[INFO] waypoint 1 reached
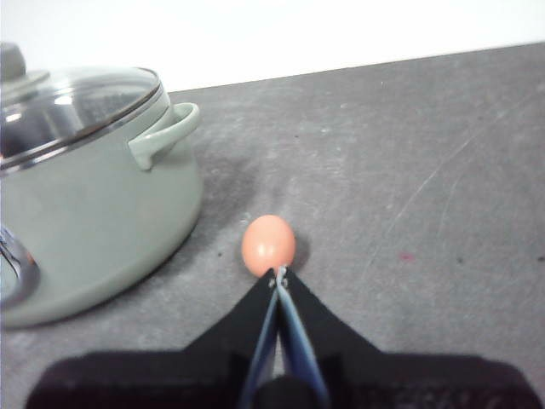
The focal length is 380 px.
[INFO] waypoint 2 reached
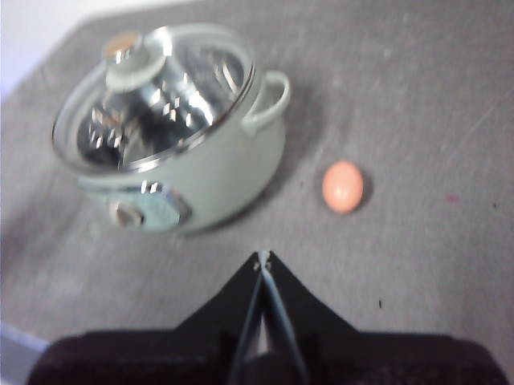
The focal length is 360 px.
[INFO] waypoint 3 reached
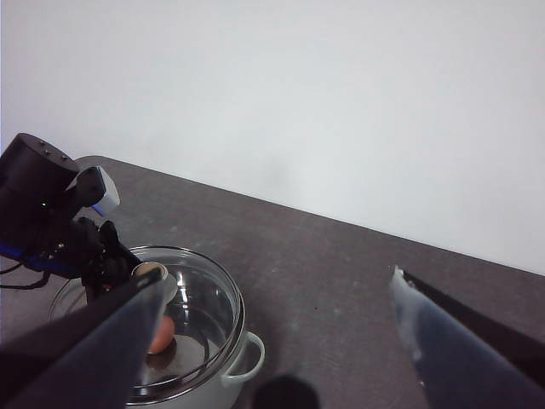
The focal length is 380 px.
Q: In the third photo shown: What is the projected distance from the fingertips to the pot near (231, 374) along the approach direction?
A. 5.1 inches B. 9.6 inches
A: B
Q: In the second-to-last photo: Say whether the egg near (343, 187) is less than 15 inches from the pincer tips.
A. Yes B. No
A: A
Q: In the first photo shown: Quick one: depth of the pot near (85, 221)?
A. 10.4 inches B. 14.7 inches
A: A
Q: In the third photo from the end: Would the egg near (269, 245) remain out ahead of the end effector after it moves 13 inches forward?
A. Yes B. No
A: B
